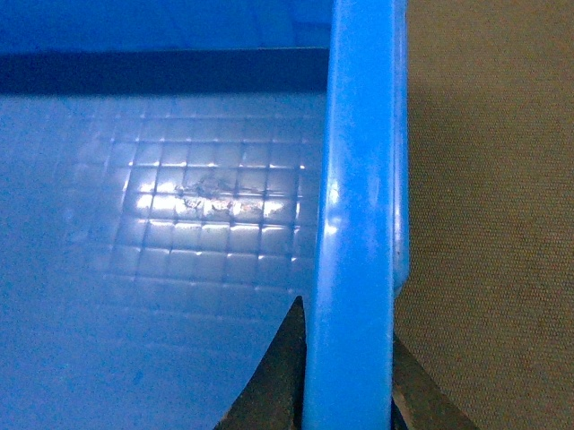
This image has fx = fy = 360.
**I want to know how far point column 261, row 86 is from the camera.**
approx. 27.4 centimeters

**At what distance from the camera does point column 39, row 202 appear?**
approx. 27.0 centimeters

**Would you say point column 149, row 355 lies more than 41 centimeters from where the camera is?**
no

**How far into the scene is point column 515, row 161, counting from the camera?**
approx. 25.0 centimeters

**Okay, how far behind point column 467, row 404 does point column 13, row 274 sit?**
approx. 5.0 centimeters

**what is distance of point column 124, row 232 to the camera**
approx. 25.4 centimeters

